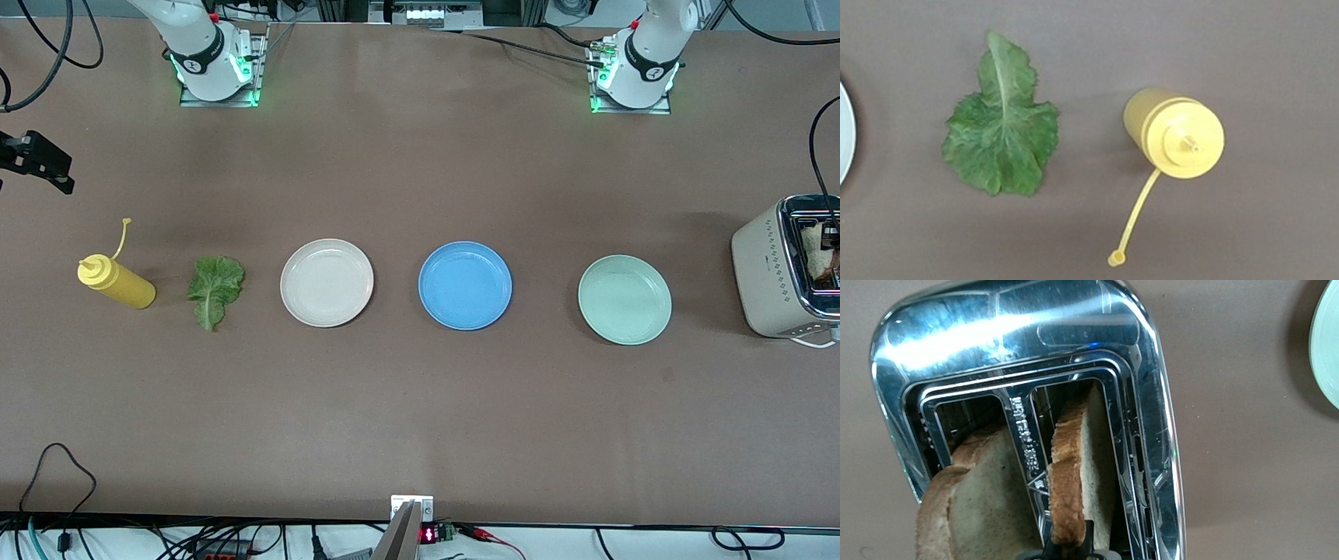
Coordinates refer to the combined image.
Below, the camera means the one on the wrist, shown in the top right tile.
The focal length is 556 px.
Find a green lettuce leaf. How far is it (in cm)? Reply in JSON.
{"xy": [1000, 129], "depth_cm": 58.1}
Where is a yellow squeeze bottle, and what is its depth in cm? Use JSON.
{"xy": [1179, 136], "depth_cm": 42.1}
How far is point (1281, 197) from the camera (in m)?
0.61
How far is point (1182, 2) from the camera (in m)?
0.59
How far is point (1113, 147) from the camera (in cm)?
60.1
